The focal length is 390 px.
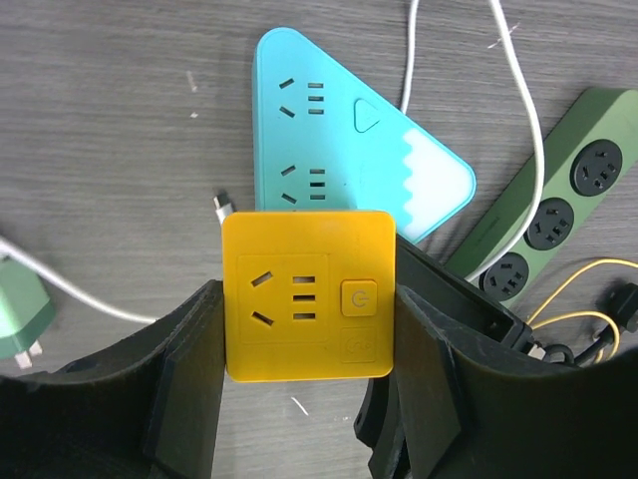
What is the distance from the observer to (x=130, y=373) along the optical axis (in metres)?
0.066

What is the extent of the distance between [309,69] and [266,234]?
0.099 m

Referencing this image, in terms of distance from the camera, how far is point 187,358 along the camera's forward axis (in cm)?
9.3

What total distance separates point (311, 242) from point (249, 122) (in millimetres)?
123

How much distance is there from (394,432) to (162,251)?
16.7 centimetres

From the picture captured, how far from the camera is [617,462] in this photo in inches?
1.60

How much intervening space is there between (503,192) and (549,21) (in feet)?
0.352

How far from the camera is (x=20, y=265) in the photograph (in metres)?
0.221

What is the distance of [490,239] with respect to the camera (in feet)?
0.859

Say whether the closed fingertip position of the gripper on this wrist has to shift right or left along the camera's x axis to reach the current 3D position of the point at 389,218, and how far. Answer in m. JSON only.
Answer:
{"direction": "right", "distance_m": 0.027}

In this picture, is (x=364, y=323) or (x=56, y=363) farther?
(x=56, y=363)

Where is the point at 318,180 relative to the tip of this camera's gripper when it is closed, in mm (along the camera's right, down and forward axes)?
(3, -48, 42)

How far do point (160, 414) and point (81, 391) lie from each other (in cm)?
3.0

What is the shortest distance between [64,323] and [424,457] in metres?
0.240

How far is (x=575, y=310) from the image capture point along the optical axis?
330 mm

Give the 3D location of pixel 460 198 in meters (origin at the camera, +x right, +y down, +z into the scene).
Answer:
(0.074, -0.023, 0.207)

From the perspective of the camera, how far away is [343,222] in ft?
0.433

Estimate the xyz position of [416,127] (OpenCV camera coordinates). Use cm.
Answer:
(4.9, -5.8, 19.8)

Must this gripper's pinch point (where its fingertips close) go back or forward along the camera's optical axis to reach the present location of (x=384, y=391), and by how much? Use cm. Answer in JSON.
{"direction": "forward", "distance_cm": 7.4}

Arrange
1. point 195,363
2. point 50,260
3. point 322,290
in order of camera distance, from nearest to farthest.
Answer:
point 195,363, point 322,290, point 50,260

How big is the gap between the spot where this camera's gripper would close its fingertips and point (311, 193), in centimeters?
5.9

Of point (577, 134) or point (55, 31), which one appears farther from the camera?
point (577, 134)

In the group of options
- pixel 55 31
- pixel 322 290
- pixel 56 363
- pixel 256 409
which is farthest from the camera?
pixel 256 409

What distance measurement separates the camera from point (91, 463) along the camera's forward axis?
60mm

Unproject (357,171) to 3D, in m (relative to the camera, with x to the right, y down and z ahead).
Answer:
(0.018, -0.035, 0.194)

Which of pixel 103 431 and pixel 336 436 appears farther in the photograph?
pixel 336 436

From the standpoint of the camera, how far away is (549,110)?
0.259 m
